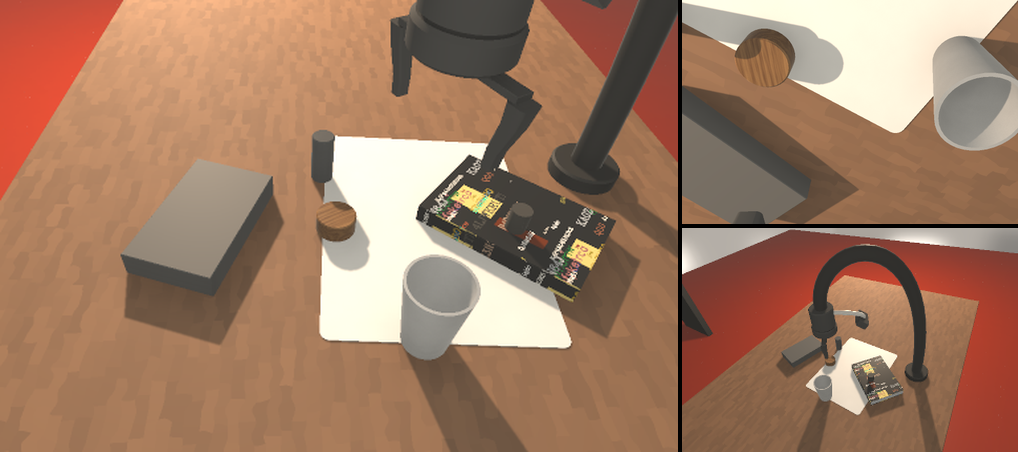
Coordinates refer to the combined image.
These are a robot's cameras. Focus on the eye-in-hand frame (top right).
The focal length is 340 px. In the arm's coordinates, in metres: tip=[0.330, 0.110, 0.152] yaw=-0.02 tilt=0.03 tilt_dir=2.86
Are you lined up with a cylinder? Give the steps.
Cylinder: pixel (765, 58)
Going straight down, the gripper lands at: (885, 30)
Offset right in the image ≈ -0.101 m
Offset up in the image ≈ -0.016 m
Image right, in the arm's axes = (cos(yaw), sin(yaw)) = (cos(-0.02), sin(-0.02)) = (1.000, -0.020)
Image up, in the arm's axes = (-sin(yaw), cos(yaw)) = (0.020, 1.000)
Move = offset right * image right + offset up * image up = -0.101 * (1.000, -0.020) + (-0.016) * (0.020, 1.000) = (-0.101, -0.014) m
Goal = tip + move = (0.330, 0.110) + (-0.101, -0.014) = (0.229, 0.096) m
Length of the move = sqrt((-0.101)^2 + (-0.014)^2) = 0.102 m
Lined up (within 0.02 m)? 0.102 >= 0.02, so no
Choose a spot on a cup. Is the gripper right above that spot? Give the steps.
Cup: pixel (976, 100)
Going straight down, the gripper lands at: (885, 30)
Offset right in the image ≈ 0.079 m
Offset up in the image ≈ -0.048 m
Image right, in the arm's axes = (cos(yaw), sin(yaw)) = (cos(-0.02), sin(-0.02)) = (1.000, -0.020)
Image up, in the arm's axes = (-sin(yaw), cos(yaw)) = (0.020, 1.000)
Move = offset right * image right + offset up * image up = 0.079 * (1.000, -0.020) + (-0.048) * (0.020, 1.000) = (0.078, -0.050) m
Goal = tip + move = (0.330, 0.110) + (0.078, -0.050) = (0.408, 0.060) m
Length of the move = sqrt(0.078^2 + (-0.050)^2) = 0.093 m
Lined up (within 0.02 m)? 0.093 >= 0.02, so no
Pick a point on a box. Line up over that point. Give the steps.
Box: pixel (730, 165)
Going straight down, the gripper lands at: (885, 30)
Offset right in the image ≈ -0.157 m
Offset up in the image ≈ -0.134 m
Image right, in the arm's axes = (cos(yaw), sin(yaw)) = (cos(-0.02), sin(-0.02)) = (1.000, -0.020)
Image up, in the arm's axes = (-sin(yaw), cos(yaw)) = (0.020, 1.000)
Move = offset right * image right + offset up * image up = -0.157 * (1.000, -0.020) + (-0.134) * (0.020, 1.000) = (-0.160, -0.131) m
Goal = tip + move = (0.330, 0.110) + (-0.160, -0.131) = (0.170, -0.021) m
Length of the move = sqrt((-0.160)^2 + (-0.131)^2) = 0.207 m
Already lined up (within 0.02 m)? 0.207 >= 0.02, so no
